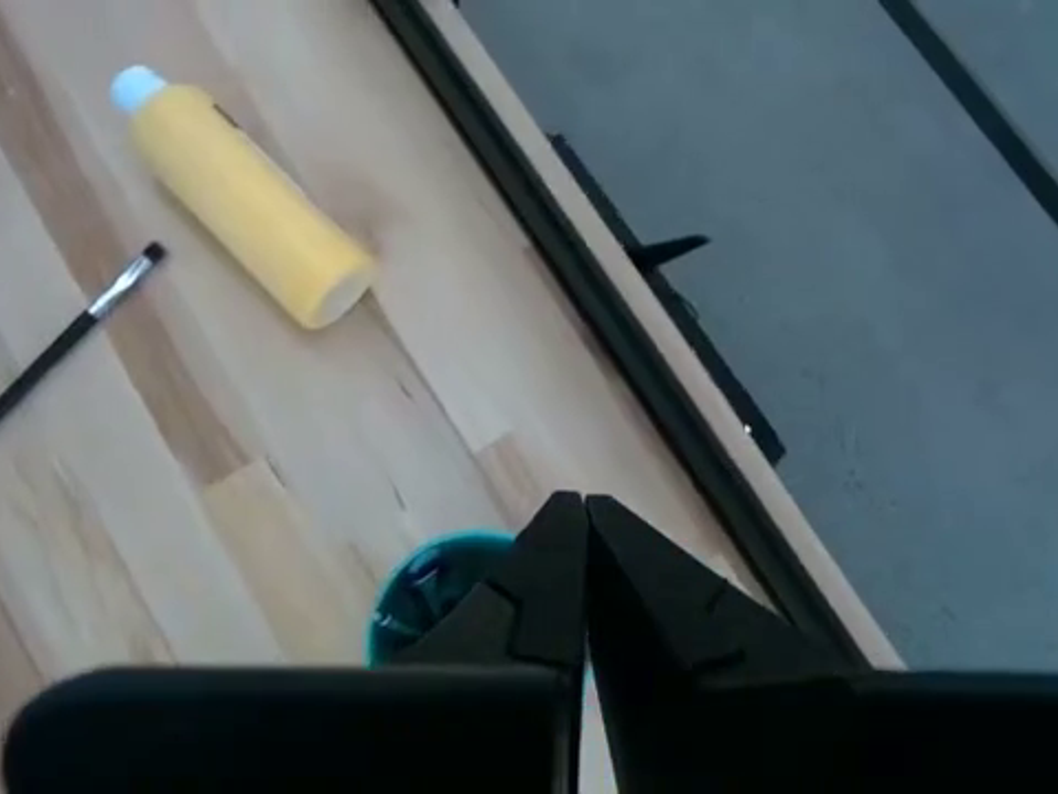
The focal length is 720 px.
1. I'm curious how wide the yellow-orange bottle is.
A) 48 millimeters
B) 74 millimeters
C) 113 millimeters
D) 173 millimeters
A
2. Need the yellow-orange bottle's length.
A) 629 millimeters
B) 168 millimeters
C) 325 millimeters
B
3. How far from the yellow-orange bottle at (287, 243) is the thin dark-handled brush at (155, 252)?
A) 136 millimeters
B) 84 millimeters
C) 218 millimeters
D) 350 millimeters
B
